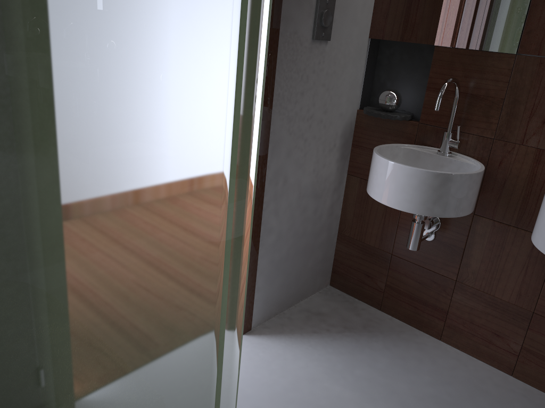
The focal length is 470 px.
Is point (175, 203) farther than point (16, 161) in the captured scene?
Yes

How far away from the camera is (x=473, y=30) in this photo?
1805mm

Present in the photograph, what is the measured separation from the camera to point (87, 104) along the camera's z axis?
17.5 inches

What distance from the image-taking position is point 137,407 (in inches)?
24.6

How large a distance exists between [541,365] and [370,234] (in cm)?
89

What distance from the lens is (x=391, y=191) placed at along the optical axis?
1724 mm

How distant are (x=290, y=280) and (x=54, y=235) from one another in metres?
1.84

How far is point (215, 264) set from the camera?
654mm

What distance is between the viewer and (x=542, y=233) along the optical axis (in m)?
1.49

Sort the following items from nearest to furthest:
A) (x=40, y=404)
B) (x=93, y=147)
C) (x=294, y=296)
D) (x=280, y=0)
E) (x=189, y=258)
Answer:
(x=93, y=147) → (x=40, y=404) → (x=189, y=258) → (x=280, y=0) → (x=294, y=296)

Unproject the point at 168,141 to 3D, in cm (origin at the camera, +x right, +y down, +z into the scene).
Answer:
(-12, -7, 53)

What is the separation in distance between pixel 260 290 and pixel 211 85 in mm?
1617

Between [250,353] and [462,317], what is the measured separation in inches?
37.1

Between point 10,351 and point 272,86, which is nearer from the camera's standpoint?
point 10,351

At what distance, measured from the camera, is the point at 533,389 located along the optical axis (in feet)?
6.33

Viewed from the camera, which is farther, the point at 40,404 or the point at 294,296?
the point at 294,296

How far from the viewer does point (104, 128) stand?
466 millimetres

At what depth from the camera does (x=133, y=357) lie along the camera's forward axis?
591 millimetres

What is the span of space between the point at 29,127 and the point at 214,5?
0.78 feet

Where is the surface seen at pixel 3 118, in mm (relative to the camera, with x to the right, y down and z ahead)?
(-225, -72, 395)

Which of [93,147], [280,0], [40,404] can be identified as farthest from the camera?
[280,0]

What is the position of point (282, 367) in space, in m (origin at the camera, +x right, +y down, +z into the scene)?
(0.04, 0.66, 1.91)

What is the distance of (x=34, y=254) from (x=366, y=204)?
1963 millimetres
